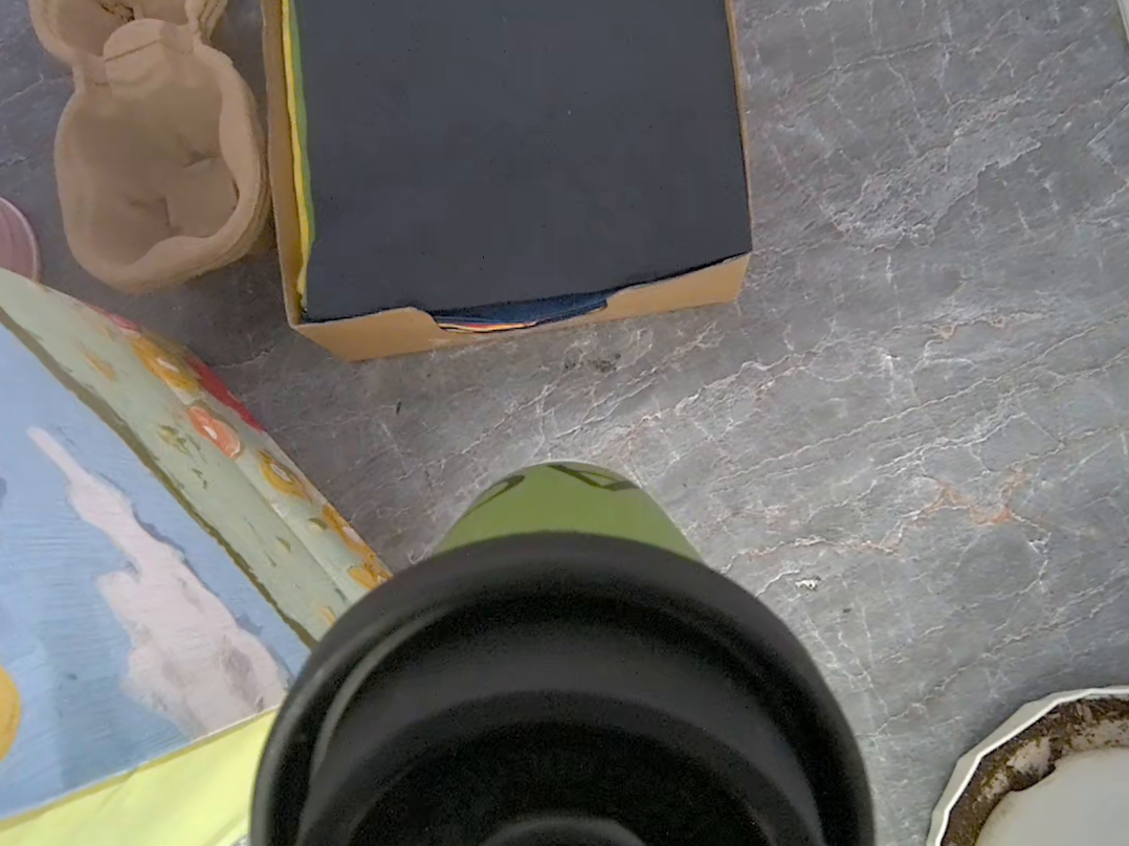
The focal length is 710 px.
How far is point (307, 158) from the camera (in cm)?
32.9
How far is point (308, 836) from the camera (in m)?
0.084
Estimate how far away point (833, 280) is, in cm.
34.0
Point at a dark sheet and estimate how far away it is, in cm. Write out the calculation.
Pixel: (524, 145)
Edges: (305, 103), (734, 74)
Apparent size = √((734 - 305)² + (103 - 74)²) = 430 px
Actual size ≈ 19.5 cm
Depth = focal length × actual size / apparent size = 710 × 19.5 / 430 = 32.2 cm
